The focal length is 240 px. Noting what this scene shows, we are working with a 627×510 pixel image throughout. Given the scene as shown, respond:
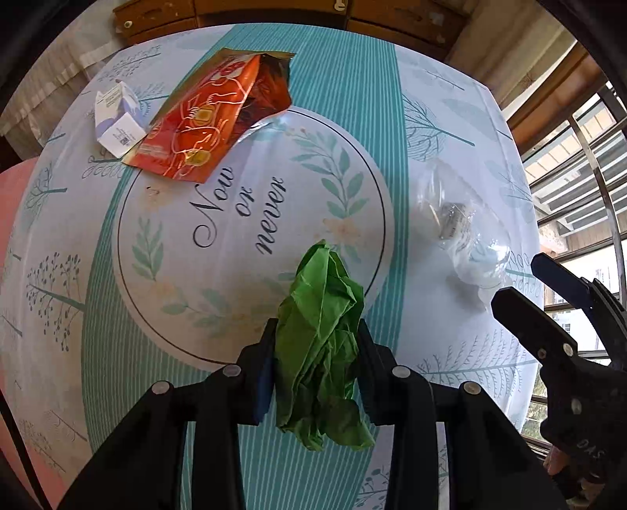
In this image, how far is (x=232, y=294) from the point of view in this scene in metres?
0.13

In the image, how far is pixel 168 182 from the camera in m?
0.14

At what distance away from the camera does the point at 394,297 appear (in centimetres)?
14.3

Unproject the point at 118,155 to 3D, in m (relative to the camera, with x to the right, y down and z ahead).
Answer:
(-0.162, -0.092, 0.137)

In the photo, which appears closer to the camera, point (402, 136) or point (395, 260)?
point (395, 260)

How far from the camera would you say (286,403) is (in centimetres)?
8.4

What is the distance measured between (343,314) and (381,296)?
5.5cm

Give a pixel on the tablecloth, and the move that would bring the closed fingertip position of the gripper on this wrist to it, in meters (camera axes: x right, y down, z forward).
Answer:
(118,334), offset (-0.131, 0.012, -0.011)

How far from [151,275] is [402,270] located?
161mm

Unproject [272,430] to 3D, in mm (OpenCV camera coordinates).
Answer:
(-24, 100, 120)

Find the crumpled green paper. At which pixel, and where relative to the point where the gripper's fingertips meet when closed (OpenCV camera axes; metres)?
(319, 349), offset (0.003, -0.004, -0.045)

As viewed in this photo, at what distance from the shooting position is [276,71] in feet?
0.45

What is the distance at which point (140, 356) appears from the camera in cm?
11.9

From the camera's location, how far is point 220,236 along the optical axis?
14.0cm

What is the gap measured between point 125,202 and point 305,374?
0.563 feet

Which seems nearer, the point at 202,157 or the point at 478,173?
the point at 202,157

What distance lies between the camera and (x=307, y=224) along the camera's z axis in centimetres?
14.7

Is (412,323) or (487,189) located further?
(487,189)

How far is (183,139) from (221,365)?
147 mm
